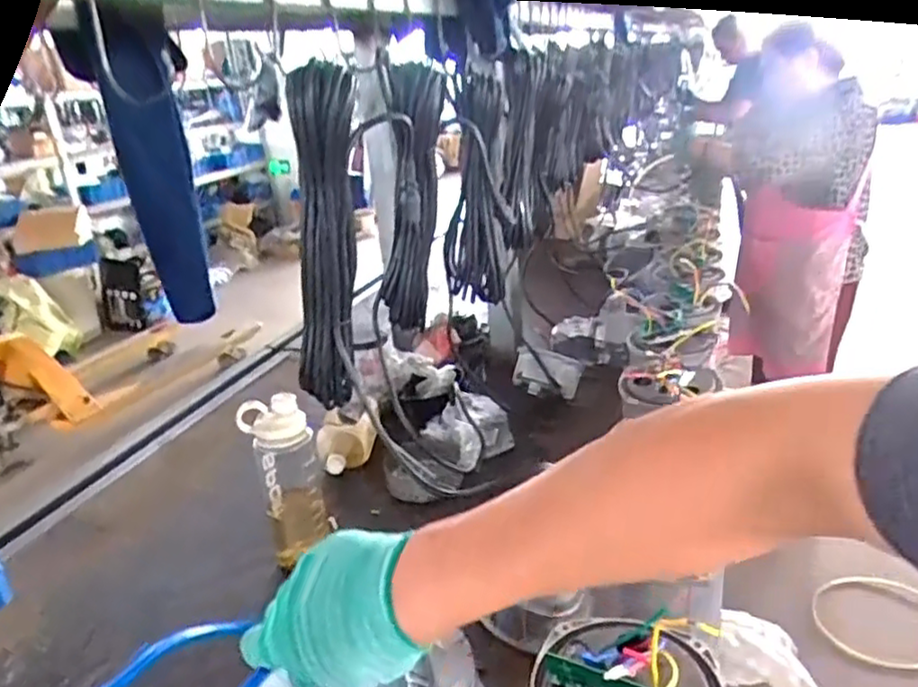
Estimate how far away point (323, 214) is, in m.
0.691
